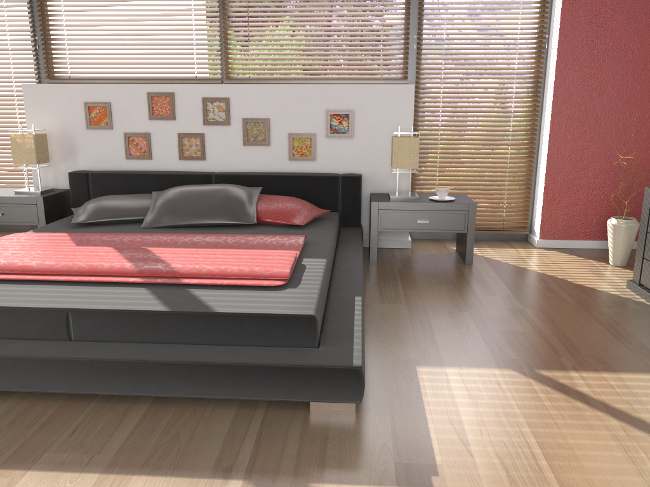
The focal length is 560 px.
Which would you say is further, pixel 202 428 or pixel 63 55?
pixel 63 55

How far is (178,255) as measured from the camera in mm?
2639

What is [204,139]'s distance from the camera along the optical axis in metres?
4.19

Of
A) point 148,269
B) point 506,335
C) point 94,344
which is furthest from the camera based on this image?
point 506,335

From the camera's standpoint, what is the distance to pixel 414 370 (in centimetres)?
229

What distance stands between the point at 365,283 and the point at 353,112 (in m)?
1.37

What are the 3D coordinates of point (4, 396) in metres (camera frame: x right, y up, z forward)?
(-1.17, -0.56, 2.06)

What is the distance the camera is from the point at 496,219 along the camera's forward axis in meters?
4.48

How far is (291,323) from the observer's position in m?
2.03

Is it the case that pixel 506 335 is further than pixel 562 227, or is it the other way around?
pixel 562 227

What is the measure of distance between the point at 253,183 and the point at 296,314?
218 centimetres

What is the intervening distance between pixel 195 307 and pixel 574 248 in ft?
10.6

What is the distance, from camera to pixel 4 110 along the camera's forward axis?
177 inches

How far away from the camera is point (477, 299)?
3135mm

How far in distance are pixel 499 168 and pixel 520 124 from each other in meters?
0.36

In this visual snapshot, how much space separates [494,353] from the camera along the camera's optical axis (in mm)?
2446

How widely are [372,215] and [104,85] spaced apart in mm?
2202

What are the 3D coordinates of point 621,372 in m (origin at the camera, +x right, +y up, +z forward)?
(1.20, -0.52, 2.27)

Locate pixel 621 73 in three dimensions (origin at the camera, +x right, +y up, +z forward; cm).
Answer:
(211, 121, 400)

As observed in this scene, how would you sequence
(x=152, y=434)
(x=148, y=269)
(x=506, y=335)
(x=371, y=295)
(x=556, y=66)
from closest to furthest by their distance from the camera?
(x=152, y=434) → (x=148, y=269) → (x=506, y=335) → (x=371, y=295) → (x=556, y=66)

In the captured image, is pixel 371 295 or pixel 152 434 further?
pixel 371 295

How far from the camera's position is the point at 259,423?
1.90 m

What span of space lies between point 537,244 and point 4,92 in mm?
4394
